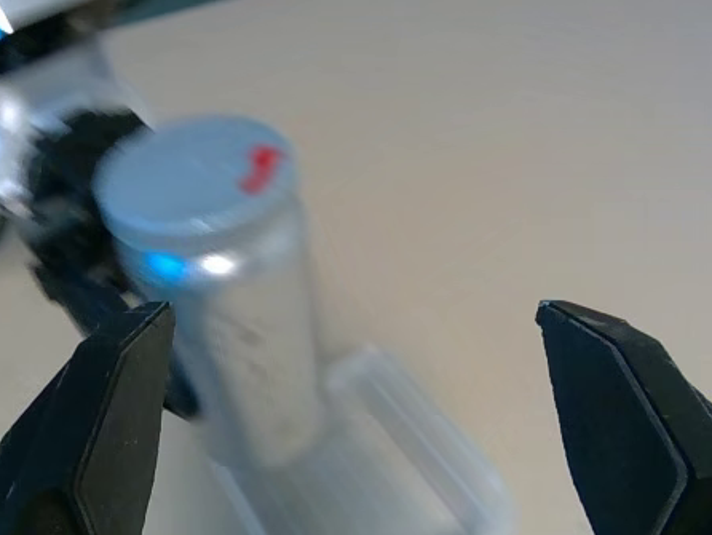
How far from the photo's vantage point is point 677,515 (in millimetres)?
81

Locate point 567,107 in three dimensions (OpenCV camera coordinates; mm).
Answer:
(179, -135, 553)

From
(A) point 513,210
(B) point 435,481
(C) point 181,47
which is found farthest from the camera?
(C) point 181,47

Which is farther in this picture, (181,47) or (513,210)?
(181,47)

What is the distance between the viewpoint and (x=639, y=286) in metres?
0.40

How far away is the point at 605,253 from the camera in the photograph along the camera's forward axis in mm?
419

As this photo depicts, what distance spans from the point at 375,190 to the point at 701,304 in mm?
221

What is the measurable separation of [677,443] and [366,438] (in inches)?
9.57

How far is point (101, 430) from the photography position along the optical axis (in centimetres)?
8.1

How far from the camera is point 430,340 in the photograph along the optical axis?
1.193 ft

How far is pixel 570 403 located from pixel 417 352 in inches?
9.75

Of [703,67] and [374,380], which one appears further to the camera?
[703,67]

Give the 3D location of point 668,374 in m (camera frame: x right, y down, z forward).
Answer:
(0.045, 0.016, 0.094)

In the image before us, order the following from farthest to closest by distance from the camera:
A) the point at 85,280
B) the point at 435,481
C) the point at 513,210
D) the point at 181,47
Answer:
1. the point at 181,47
2. the point at 513,210
3. the point at 435,481
4. the point at 85,280

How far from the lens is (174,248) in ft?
0.54

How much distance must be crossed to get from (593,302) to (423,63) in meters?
0.32

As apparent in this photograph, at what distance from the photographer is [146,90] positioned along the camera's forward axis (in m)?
0.57

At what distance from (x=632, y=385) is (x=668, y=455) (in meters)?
0.01

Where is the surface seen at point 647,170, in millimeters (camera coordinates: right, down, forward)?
(216, -72, 487)

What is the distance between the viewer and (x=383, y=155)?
50.2 cm

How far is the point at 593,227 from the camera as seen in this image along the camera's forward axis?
0.44m

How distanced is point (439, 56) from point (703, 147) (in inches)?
9.74

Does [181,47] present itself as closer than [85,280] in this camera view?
No
